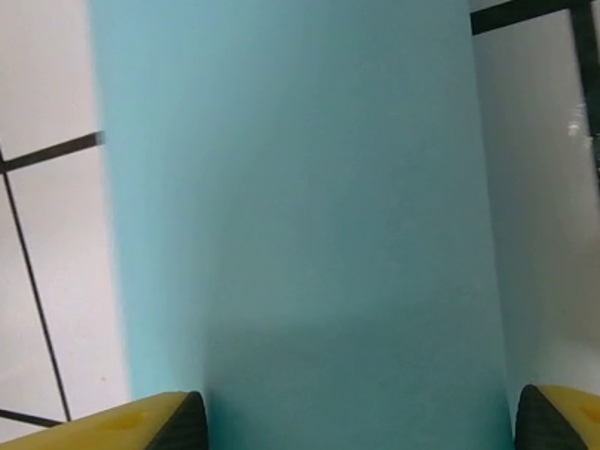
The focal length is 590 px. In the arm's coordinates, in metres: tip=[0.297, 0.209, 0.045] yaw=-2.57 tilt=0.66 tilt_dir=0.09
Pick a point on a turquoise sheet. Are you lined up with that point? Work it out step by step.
Turquoise sheet: pixel (290, 138)
Where the gripper would land if lowered vertically: (363, 417)
Error right in the picture ≈ -0.015 m
Error up in the picture ≈ 0.044 m
Picture right, in the arm's axes = (cos(yaw), sin(yaw)) = (cos(-2.57), sin(-2.57)) = (-0.841, -0.541)
Picture up, in the arm's axes = (-sin(yaw), cos(yaw)) = (0.541, -0.841)
Move = error right × picture right + error up × picture up = -0.015 × (-0.841, -0.541) + 0.044 × (0.541, -0.841) = (0.036, -0.029) m
Target = tip + move = (0.297, 0.209) + (0.036, -0.029) = (0.333, 0.180) m
Length of the move = √(0.036² + (-0.029)²) = 0.046 m
Lined up (within 0.02 m)? 0.046 ≥ 0.02, so no
